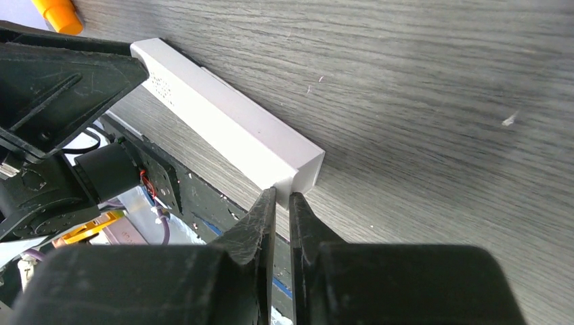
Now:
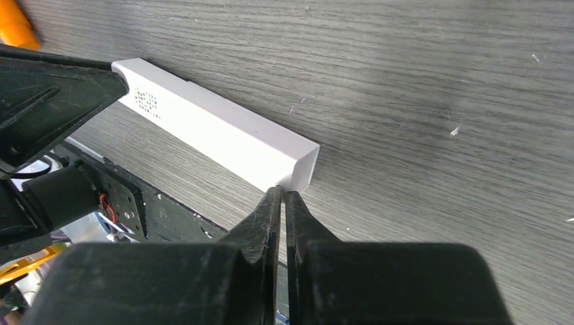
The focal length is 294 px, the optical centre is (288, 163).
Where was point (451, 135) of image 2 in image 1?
[504, 124]
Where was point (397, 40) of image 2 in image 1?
out of view
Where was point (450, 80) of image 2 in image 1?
[506, 50]
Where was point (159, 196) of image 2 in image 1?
[190, 175]
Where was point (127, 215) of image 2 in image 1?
[163, 192]
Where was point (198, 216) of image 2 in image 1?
[225, 197]
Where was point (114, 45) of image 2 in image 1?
[139, 22]
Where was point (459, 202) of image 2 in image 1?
[509, 209]
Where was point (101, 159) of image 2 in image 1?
[141, 137]
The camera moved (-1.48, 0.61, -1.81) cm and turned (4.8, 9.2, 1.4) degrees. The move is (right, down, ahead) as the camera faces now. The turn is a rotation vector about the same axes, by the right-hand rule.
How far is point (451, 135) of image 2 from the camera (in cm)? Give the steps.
In image 1: (504, 124)
Lens distortion: small
Corrected for the turn = (504, 124) rotated by (-4.8, -9.2, -1.4) degrees = (437, 147)
Disparity in x = 437 - 451 = -14 px
Pixels from centre = 437 - 288 = 149 px
Depth = (focal length * move right - pixels from centre * move ahead) / disparity = (294 * (-1.48) - 149 * (-1.81)) / (-14) = (-435.12 - (-269.69)) / (-14) = -165.43 / (-14) = 11.8 cm
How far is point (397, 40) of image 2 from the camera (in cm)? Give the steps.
In image 1: out of view, so can't triangulate
Depth ≈ 11.4 cm
